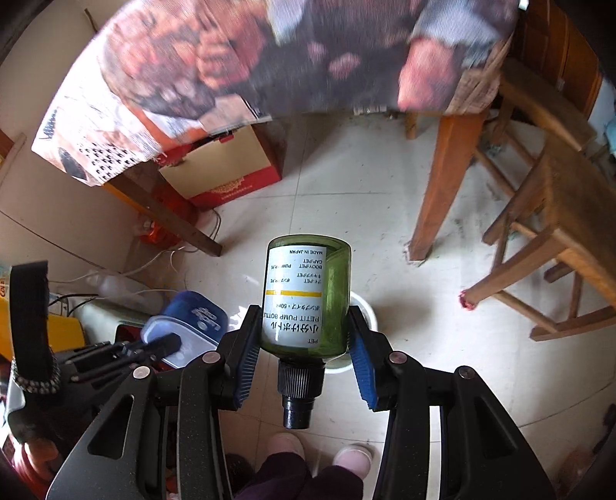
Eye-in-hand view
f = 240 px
Which is closer to where the photo was taken from, the surface at column 115, row 169 or the surface at column 276, row 423?
the surface at column 115, row 169
Which is closer to where the photo was taken from, the surface at column 382, row 272 or the surface at column 317, row 53?
the surface at column 317, row 53
Which is closer to where the photo was taken from, the surface at column 171, row 227 or the surface at column 137, row 267?
the surface at column 171, row 227
what depth is the surface at column 233, row 68 at
Roughly is fine.
about 16 centimeters
distance from the surface at column 171, row 227 to the surface at column 317, row 53? Roughly is fine.
about 60 centimeters
